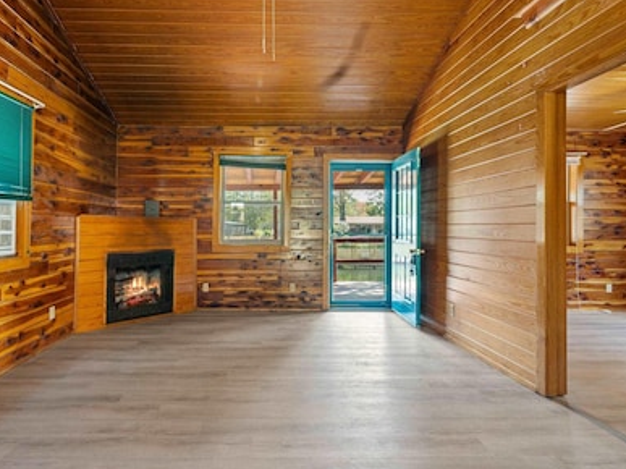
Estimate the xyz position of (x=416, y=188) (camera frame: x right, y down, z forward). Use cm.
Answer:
(111, -52, 476)

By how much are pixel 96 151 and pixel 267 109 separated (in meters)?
2.10

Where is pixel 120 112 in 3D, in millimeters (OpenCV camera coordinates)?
(-2442, -1543, 5055)

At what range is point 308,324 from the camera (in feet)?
15.9

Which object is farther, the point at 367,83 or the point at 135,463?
the point at 367,83

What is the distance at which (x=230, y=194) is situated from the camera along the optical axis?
571 cm

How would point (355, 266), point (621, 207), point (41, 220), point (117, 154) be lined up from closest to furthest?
1. point (41, 220)
2. point (117, 154)
3. point (621, 207)
4. point (355, 266)

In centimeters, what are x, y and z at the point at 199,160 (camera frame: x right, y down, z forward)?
(-153, -99, 546)

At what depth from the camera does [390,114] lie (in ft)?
17.9

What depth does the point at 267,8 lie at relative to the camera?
373 cm

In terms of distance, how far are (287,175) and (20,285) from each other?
10.9 feet

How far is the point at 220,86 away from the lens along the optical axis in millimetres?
4693

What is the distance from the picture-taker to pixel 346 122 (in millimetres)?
5575

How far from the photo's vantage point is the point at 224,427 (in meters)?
2.33

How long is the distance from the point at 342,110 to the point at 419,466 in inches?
165

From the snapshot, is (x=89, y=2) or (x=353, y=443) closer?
(x=353, y=443)

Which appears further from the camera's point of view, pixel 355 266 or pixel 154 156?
pixel 355 266

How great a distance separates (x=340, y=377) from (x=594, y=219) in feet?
16.5

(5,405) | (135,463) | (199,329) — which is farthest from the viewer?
(199,329)

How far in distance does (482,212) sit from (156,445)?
2.99m

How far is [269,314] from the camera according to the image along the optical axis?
5308 mm

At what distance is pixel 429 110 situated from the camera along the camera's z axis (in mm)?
4832

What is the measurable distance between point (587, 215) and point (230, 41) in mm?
5407
